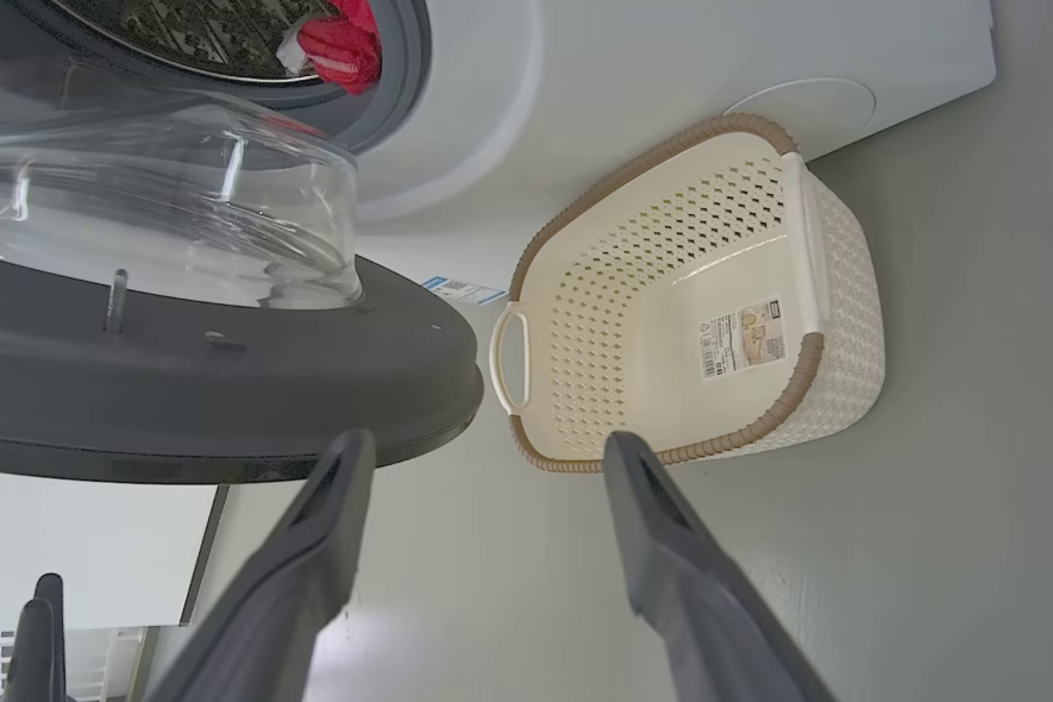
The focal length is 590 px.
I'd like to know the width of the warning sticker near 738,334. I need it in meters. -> 0.049 meters.
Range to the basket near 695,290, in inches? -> 21.0 inches.
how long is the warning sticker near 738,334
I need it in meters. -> 0.071 meters.
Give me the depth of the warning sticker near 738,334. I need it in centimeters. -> 48.9 centimeters.
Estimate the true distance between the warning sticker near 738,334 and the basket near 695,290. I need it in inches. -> 2.5 inches.
